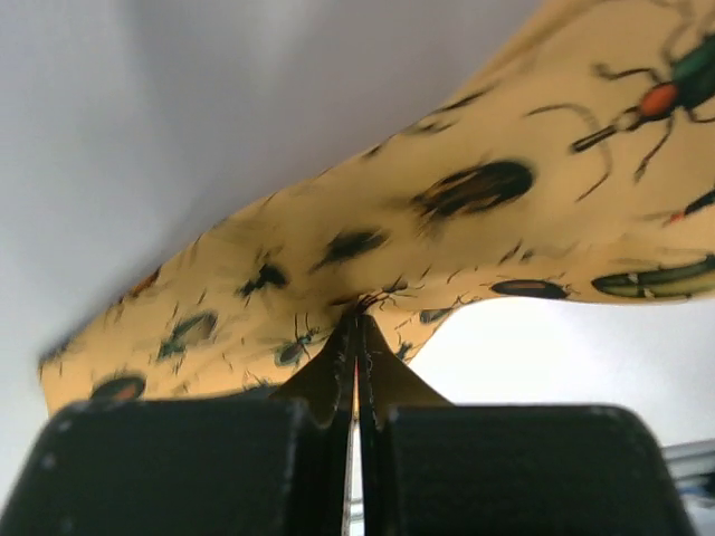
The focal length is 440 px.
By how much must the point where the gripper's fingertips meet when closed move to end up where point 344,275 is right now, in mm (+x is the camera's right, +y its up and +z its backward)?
(-4, 14, 11)

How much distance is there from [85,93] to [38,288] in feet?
0.205

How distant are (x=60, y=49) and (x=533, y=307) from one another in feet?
0.538

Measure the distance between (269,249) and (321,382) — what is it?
5.7cm

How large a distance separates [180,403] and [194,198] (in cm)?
9.2

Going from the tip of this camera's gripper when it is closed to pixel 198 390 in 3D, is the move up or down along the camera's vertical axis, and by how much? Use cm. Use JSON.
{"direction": "down", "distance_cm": 2.8}

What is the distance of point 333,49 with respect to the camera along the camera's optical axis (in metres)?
0.101

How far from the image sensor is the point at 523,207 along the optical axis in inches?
5.22

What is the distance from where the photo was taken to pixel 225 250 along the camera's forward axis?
130 millimetres

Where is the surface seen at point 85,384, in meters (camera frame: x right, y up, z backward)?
(-0.096, -0.042, -0.149)

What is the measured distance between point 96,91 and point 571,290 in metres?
0.160

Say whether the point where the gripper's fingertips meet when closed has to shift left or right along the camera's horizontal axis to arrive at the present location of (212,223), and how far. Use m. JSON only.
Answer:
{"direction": "left", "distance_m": 0.040}

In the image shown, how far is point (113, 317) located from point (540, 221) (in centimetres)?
13.8

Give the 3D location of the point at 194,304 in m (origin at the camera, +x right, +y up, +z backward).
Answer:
(-0.054, -0.013, -0.138)

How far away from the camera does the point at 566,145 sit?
124 mm

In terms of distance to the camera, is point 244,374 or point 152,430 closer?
point 152,430

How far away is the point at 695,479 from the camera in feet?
1.007

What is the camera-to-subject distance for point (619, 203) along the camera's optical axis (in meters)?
0.135

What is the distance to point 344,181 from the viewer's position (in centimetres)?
12.3

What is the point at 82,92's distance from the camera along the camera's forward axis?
0.323 feet

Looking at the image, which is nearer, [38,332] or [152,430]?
[152,430]

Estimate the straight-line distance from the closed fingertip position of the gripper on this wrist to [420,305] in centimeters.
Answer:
2.3

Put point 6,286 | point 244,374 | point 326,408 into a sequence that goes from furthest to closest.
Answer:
point 244,374
point 6,286
point 326,408

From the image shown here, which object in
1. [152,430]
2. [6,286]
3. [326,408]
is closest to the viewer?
[152,430]

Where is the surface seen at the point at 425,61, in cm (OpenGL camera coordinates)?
(1.5, 5.0, -10.8)

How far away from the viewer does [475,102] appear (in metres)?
0.116

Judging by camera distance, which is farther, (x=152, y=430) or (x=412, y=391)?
(x=412, y=391)
